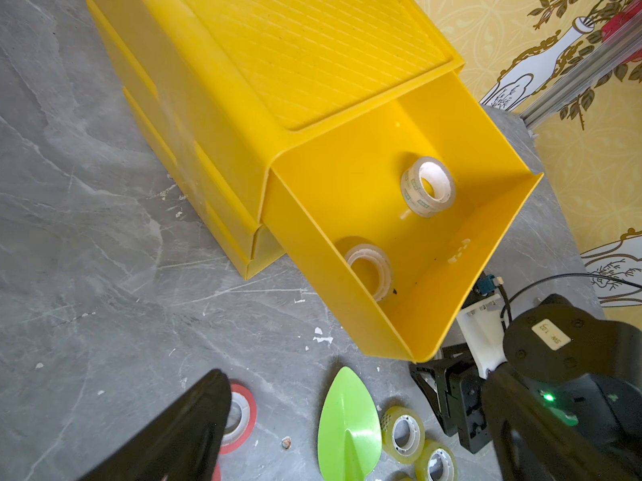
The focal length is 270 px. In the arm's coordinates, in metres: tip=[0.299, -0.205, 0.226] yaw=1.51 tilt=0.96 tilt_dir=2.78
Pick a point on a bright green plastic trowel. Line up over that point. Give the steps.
Bright green plastic trowel: at (349, 425)
Where the gripper would land: (270, 371)
Gap right in the image ~ 0.087 m
Gap up in the image ~ -0.050 m
Image right, in the arm's axes = (cos(yaw), sin(yaw)) = (cos(1.51), sin(1.51)) = (0.061, 0.998)
Image up, in the arm's axes = (-sin(yaw), cos(yaw)) = (-0.998, 0.061)
Move = gap right * image right + gap up * image up = 0.087 * (0.061, 0.998) + (-0.050) * (-0.998, 0.061) = (0.055, 0.084) m
New position = tip + move = (0.299, -0.205) + (0.055, 0.084) = (0.354, -0.121) m
Distance to move = sqrt(0.055**2 + 0.084**2) = 0.100 m
Lined up to begin with (within 0.02 m)? 0.100 >= 0.02, so no
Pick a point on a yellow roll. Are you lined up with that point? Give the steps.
Yellow roll: at (403, 449)
Where the gripper would land: (270, 371)
Gap right in the image ~ 0.147 m
Gap up in the image ~ -0.074 m
Image right, in the arm's axes = (cos(yaw), sin(yaw)) = (cos(1.51), sin(1.51)) = (0.061, 0.998)
Image up, in the arm's axes = (-sin(yaw), cos(yaw)) = (-0.998, 0.061)
Move = gap right * image right + gap up * image up = 0.147 * (0.061, 0.998) + (-0.074) * (-0.998, 0.061) = (0.083, 0.142) m
New position = tip + move = (0.299, -0.205) + (0.083, 0.142) = (0.382, -0.063) m
Distance to move = sqrt(0.083**2 + 0.142**2) = 0.164 m
Lined up (within 0.02 m)? 0.164 >= 0.02, so no
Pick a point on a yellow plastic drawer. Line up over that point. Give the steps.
Yellow plastic drawer: at (336, 204)
Where the gripper would land: (270, 371)
Gap right in the image ~ 0.015 m
Gap up in the image ~ 0.109 m
Image right, in the arm's axes = (cos(yaw), sin(yaw)) = (cos(1.51), sin(1.51)) = (0.061, 0.998)
Image up, in the arm's axes = (-sin(yaw), cos(yaw)) = (-0.998, 0.061)
Move = gap right * image right + gap up * image up = 0.015 * (0.061, 0.998) + 0.109 * (-0.998, 0.061) = (-0.108, 0.022) m
New position = tip + move = (0.299, -0.205) + (-0.108, 0.022) = (0.191, -0.183) m
Distance to move = sqrt((-0.108)**2 + 0.022**2) = 0.110 m
Lined up to begin with (within 0.02 m)? 0.110 >= 0.02, so no
